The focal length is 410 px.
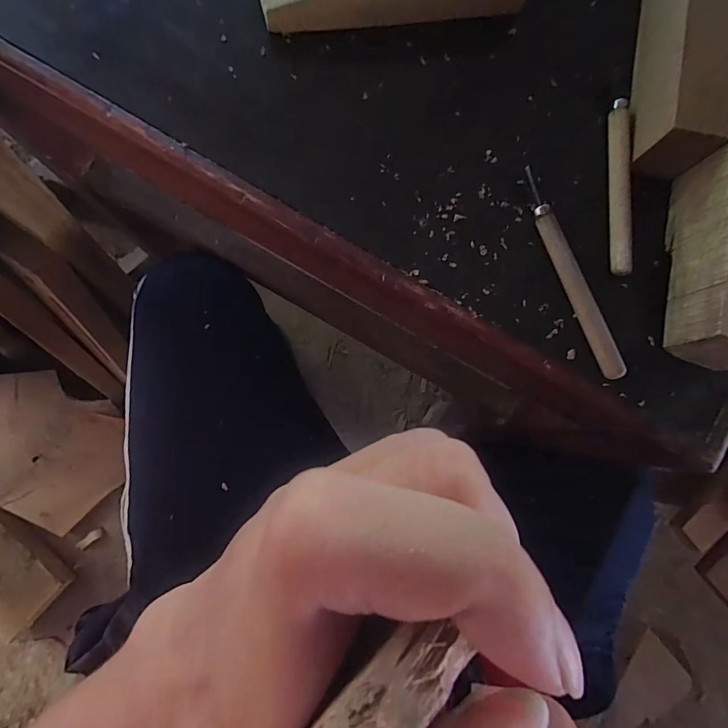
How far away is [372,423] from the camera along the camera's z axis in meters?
0.954

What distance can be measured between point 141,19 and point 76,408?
0.794 meters

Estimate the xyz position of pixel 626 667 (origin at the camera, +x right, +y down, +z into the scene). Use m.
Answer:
(0.599, 0.692, 0.935)

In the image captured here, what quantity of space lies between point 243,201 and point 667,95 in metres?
0.242

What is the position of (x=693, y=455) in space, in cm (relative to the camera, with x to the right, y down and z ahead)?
(19.3, 5.4, 24.1)

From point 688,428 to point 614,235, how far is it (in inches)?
4.75

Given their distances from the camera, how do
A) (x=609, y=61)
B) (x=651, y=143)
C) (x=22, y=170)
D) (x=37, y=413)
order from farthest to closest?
(x=37, y=413), (x=22, y=170), (x=609, y=61), (x=651, y=143)

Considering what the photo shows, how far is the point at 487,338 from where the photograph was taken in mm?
239

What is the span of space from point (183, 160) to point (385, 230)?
12.3cm

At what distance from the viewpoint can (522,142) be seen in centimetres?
25.3

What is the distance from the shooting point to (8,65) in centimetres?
23.3

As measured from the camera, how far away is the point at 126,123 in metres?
0.235

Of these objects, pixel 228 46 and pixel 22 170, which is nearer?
pixel 228 46

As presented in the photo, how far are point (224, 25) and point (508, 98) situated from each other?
0.583 feet

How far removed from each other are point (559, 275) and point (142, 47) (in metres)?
0.282

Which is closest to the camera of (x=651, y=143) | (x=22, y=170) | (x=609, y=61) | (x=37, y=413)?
(x=651, y=143)

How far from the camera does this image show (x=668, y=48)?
0.759 ft

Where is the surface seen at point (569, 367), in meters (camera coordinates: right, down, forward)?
(0.120, 0.002, 0.240)

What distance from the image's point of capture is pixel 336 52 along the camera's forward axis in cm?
24.9

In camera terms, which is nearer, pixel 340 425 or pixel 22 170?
pixel 22 170

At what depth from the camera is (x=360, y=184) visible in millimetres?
244

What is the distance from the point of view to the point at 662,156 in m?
0.231

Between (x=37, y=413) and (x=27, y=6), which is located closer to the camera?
(x=27, y=6)
